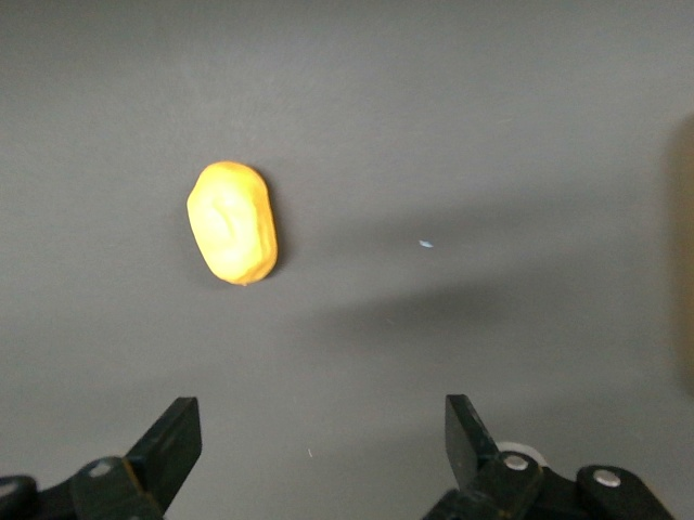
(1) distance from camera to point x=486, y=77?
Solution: Approx. 317 mm
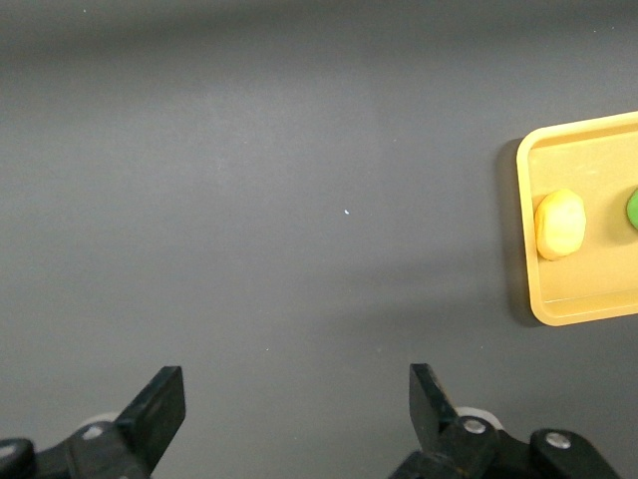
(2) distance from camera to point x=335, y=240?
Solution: Approx. 531 mm
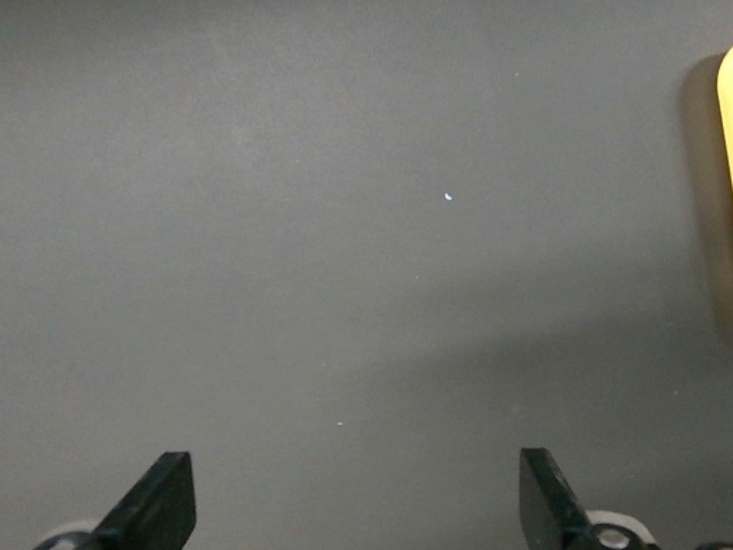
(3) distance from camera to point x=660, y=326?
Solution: Approx. 479 mm
